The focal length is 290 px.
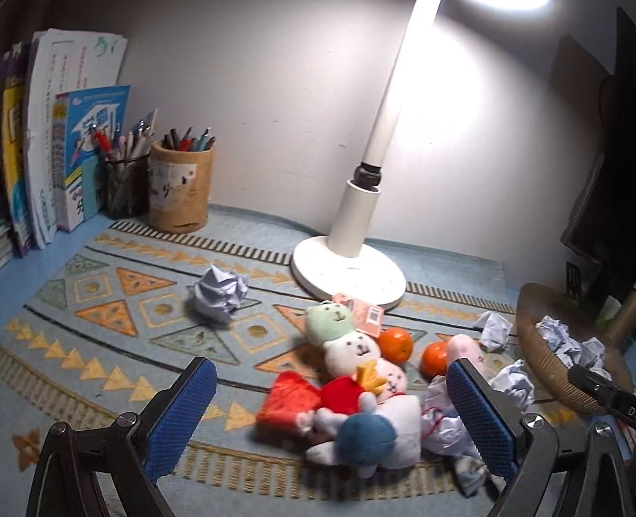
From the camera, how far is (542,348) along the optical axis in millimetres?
247

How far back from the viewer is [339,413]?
17.0 cm

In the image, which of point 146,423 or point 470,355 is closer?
point 146,423

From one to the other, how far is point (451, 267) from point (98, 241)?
58.0 centimetres

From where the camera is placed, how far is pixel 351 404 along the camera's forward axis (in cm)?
17.5

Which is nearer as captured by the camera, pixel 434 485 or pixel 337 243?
pixel 434 485

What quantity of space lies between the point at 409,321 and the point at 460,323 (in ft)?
0.29

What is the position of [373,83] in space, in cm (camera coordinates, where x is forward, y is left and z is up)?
(35.4, -7.7, 25.7)

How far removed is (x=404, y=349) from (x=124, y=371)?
25.4 cm

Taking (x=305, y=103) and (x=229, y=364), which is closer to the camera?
(x=229, y=364)

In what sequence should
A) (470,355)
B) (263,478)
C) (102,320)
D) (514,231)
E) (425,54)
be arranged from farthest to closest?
(514,231)
(425,54)
(102,320)
(470,355)
(263,478)

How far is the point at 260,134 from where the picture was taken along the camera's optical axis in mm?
398

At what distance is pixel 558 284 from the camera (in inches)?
19.79

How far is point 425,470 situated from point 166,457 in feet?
0.67

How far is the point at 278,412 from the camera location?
0.563ft

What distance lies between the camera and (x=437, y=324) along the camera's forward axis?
13.64 inches

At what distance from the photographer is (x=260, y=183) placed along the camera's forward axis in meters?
0.44

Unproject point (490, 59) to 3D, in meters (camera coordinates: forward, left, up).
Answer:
(0.309, -0.270, 0.328)

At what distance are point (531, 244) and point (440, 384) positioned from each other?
0.44 metres

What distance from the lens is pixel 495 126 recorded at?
36.6cm

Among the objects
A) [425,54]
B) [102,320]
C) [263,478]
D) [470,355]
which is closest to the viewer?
[263,478]

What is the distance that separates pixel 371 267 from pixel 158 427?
1.170ft

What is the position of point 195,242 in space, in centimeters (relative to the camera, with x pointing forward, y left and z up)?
(37.2, 17.1, 2.5)
